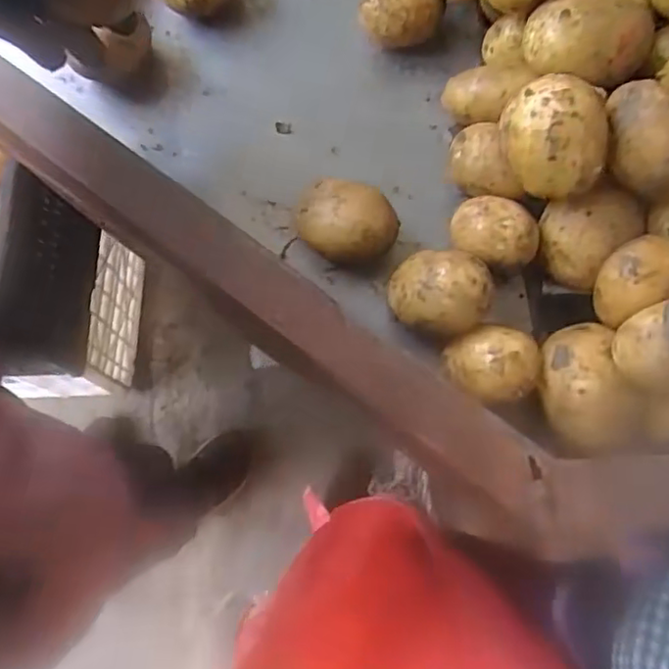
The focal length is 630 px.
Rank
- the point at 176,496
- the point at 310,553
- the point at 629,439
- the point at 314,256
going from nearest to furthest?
the point at 629,439 → the point at 314,256 → the point at 310,553 → the point at 176,496

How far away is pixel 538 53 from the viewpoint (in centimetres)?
37.0

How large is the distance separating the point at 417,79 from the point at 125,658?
3.077 feet

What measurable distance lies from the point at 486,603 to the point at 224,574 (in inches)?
20.91

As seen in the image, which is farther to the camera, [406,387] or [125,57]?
[125,57]

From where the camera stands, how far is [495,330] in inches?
13.91

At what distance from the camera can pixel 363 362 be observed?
1.093 ft

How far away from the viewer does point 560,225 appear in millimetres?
366

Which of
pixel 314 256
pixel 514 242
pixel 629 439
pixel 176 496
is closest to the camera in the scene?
pixel 629 439

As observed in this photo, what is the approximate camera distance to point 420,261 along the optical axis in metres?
0.361

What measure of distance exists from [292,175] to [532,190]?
0.160 meters

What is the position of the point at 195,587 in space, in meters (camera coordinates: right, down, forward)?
(-0.219, 0.396, 1.039)

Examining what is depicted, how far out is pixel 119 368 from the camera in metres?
1.003

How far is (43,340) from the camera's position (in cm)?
67.9

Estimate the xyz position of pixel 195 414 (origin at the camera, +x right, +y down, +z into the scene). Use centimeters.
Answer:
(-23.1, 13.1, 106.9)

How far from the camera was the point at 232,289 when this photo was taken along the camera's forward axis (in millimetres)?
343

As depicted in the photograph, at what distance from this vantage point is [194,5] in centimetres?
42.6

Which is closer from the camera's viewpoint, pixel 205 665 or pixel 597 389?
pixel 597 389

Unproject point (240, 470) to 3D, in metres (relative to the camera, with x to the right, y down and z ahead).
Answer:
(-0.142, 0.204, 0.980)

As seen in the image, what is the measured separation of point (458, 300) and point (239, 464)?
71.2cm

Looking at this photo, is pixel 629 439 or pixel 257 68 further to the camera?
pixel 257 68

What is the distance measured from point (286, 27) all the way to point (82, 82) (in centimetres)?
15.0

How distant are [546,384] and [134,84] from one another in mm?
342
